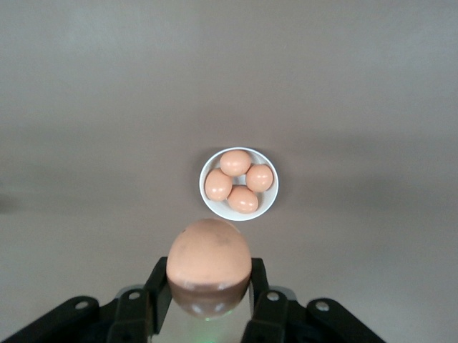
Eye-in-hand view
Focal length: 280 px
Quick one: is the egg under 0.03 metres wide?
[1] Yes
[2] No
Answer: 2
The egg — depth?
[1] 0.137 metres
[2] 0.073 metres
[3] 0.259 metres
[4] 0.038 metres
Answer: 1
